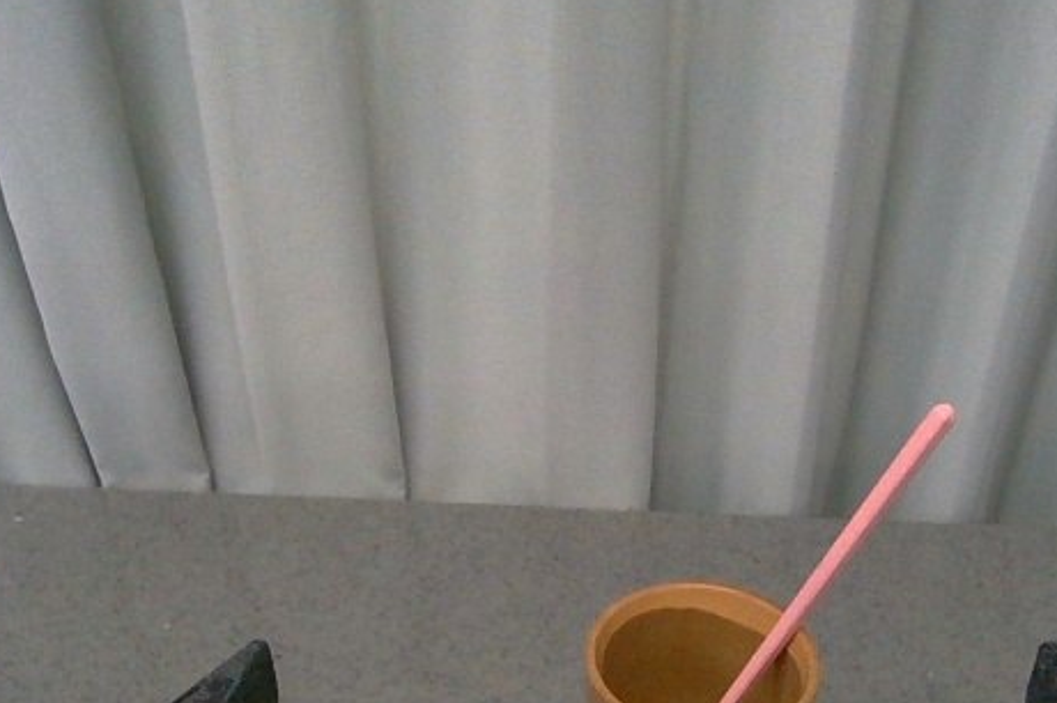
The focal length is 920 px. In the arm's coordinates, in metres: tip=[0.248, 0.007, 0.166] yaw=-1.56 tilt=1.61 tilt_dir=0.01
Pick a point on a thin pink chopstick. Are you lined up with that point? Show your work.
Thin pink chopstick: pixel (938, 421)
Spot straight below the gripper: below the image
Error right in the image ~ 0.112 m
Error up in the image ~ 0.187 m
Image right, in the arm's axes = (cos(yaw), sin(yaw)) = (cos(-1.56), sin(-1.56)) = (0.011, -1.000)
Image up, in the arm's axes = (-sin(yaw), cos(yaw)) = (1.000, 0.011)
Move = error right * image right + error up * image up = 0.112 * (0.011, -1.000) + 0.187 * (1.000, 0.011) = (0.188, -0.110) m
Goal = tip + move = (0.248, 0.007) + (0.188, -0.110) = (0.436, -0.103) m
Distance to move = sqrt(0.188**2 + (-0.110)**2) = 0.218 m
Lined up (within 0.02 m)? 0.218 >= 0.02, so no
